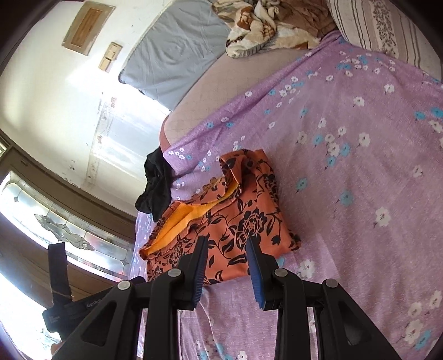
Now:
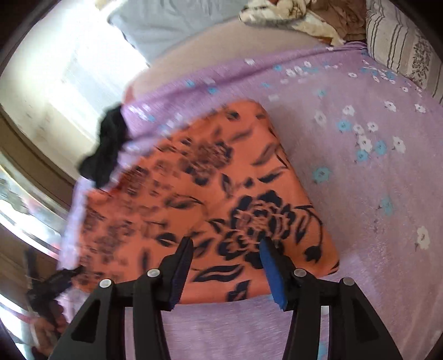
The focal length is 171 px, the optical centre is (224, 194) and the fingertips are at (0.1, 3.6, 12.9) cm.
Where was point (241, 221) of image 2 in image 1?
[244, 226]
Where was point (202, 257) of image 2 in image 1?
[230, 250]
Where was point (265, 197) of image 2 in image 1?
[255, 211]
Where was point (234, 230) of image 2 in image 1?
[240, 231]
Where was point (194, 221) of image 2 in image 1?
[224, 230]
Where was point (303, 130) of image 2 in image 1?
[290, 152]
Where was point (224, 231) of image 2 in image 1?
[235, 233]
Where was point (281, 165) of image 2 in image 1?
[260, 190]
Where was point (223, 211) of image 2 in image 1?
[237, 221]
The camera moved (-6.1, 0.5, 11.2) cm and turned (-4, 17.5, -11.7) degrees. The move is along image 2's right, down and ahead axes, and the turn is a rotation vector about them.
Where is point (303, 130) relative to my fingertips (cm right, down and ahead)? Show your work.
Match in image 1: (290, 152)
Lens distortion: large, but it mostly cancels out here
Without the rotation = (290, 152) rotated by (4, -17.5, 11.7) degrees = (243, 151)
Parallax in x = 243 - 303 = -60 px
Pixels from centre = 243 - 224 = 19 px
Depth = (focal length × move right - pixels from centre × move ahead) / parallax = (171 × (-6.1) - 19 × 11.2) / (-60) = (-1043.1 - 212.8) / (-60) = -1255.9 / (-60) = 20.9 cm
Right of the camera ≈ 11.1 cm
Down from the camera ≈ -9.0 cm
Offset = (right, down, depth) - fingertips = (11.1, -9.0, 20.9) - (0.1, 3.6, 12.9) = (11.0, -12.6, 8.0) cm
Would the fingertips close on that exact spot? no
